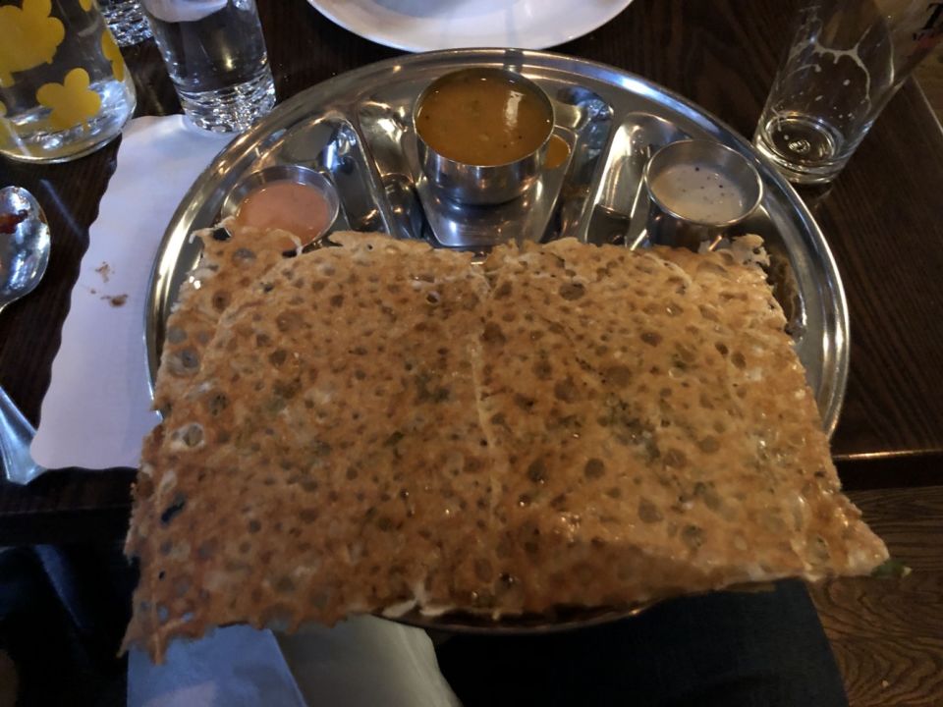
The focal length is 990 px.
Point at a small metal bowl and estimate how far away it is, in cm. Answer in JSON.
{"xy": [482, 175], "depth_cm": 48.6}
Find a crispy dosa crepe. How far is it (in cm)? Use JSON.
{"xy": [485, 440], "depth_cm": 39.3}
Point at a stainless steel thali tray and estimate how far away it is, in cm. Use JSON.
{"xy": [558, 201], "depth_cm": 51.0}
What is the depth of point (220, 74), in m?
0.521
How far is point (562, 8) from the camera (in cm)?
57.9
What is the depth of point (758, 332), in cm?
42.4
